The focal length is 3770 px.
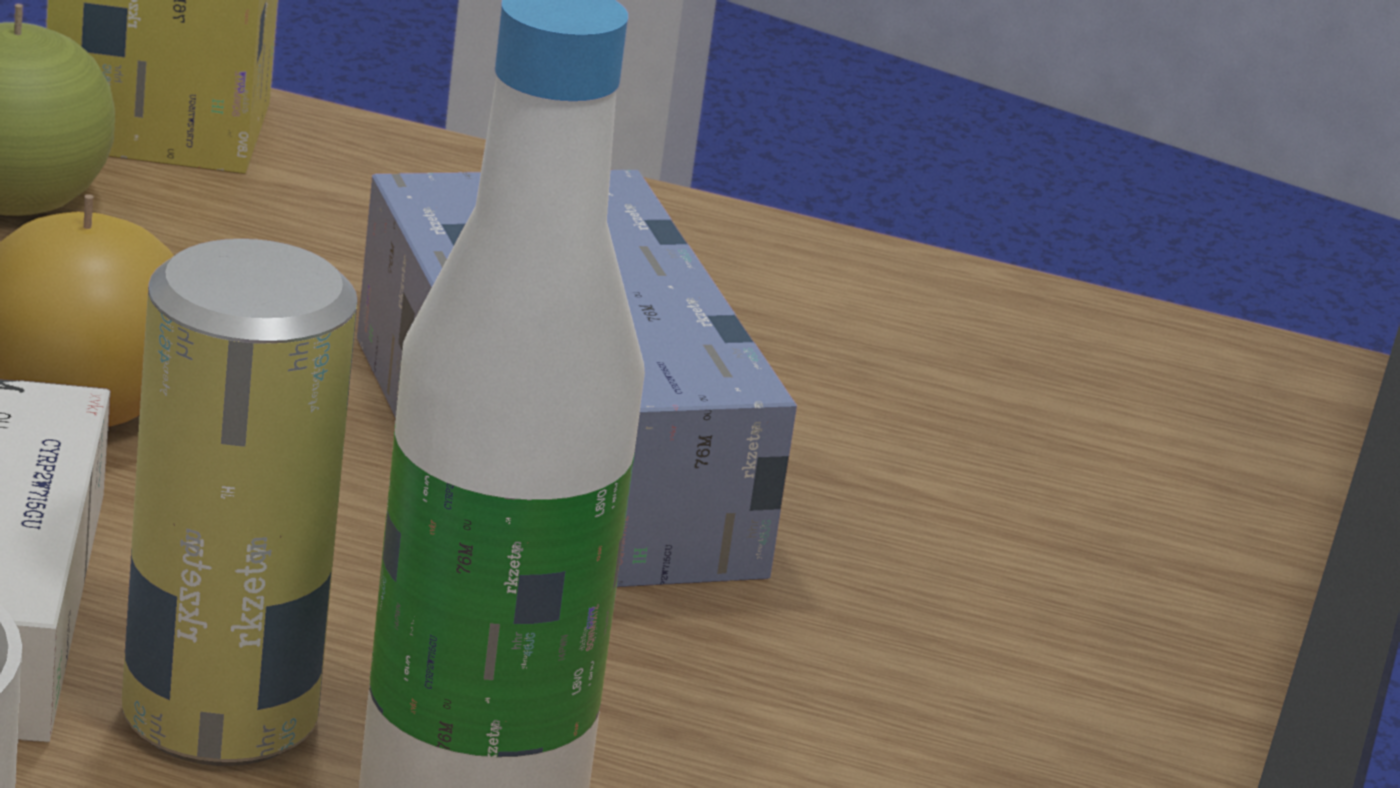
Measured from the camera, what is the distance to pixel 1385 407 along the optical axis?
101.1 centimetres

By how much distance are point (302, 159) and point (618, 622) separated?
0.319 meters

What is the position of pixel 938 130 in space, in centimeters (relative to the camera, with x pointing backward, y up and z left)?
(-380.5, 26.6, -24.1)

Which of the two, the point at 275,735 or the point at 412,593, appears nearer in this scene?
the point at 412,593

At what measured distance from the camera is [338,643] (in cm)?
106.5

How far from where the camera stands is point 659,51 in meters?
2.823

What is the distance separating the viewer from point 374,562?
1106 mm

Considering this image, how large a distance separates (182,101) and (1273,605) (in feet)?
1.402

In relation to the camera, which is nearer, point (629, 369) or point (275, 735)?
point (629, 369)

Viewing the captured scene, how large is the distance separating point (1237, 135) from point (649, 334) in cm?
274.9

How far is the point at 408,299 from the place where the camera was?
45.85 inches

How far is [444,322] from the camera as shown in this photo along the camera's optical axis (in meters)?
0.911

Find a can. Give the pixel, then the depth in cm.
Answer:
(236,499), 96.1 cm

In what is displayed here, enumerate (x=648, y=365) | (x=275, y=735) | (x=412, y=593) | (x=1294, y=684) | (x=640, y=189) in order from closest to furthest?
(x=1294, y=684) < (x=412, y=593) < (x=275, y=735) < (x=648, y=365) < (x=640, y=189)

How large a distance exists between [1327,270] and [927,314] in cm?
238.1

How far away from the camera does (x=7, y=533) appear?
102.3cm

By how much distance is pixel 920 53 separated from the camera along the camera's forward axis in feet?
12.969

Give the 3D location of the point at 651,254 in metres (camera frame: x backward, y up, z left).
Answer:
(-1.175, 0.043, 0.015)
